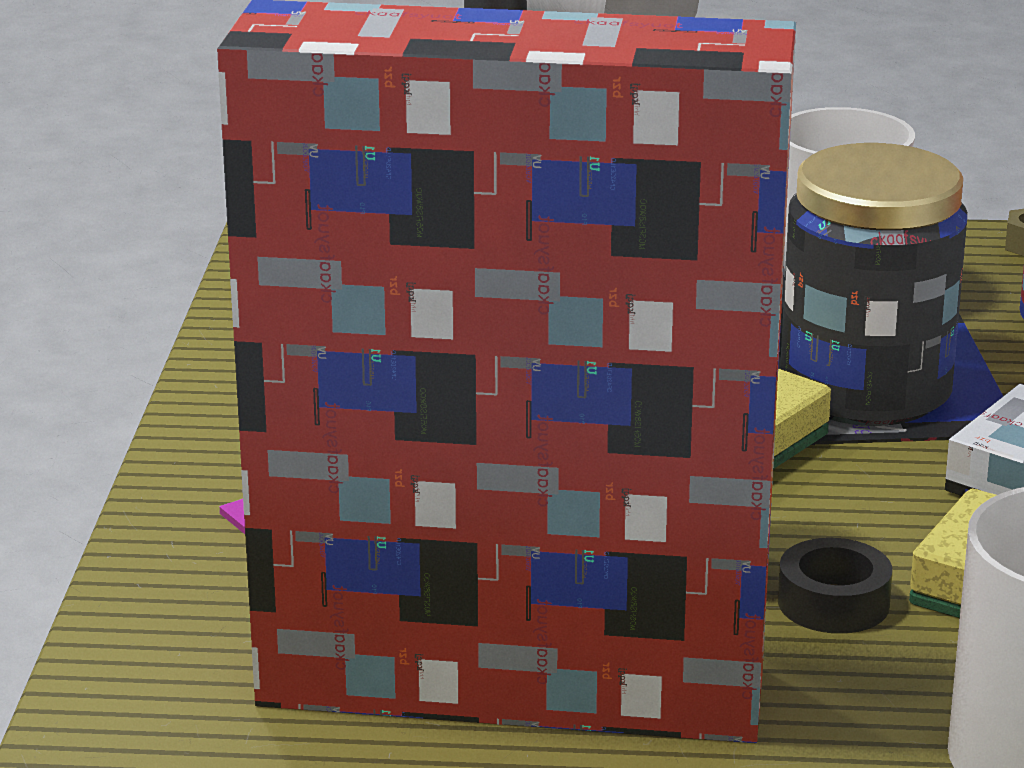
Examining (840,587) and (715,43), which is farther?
(840,587)

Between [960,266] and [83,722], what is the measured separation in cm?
48.2

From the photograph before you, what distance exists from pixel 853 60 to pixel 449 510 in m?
2.83

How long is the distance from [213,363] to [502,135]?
1.452 ft

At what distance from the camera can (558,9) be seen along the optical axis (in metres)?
1.30

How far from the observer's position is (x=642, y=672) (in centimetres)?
99.3

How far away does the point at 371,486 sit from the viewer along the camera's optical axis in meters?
0.97

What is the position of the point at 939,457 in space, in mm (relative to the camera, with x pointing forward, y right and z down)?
(1214, 207, 36)

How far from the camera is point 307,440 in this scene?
3.167 feet

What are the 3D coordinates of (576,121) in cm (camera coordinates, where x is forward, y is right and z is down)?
(89.2, 2.3, -9.3)

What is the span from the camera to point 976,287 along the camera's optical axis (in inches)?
54.66

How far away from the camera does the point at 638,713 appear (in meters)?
1.00

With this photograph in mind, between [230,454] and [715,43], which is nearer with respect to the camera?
[715,43]

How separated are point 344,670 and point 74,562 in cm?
146.1

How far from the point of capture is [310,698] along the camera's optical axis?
102.0cm

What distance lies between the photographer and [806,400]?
120.7 cm

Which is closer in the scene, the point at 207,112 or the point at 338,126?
the point at 338,126
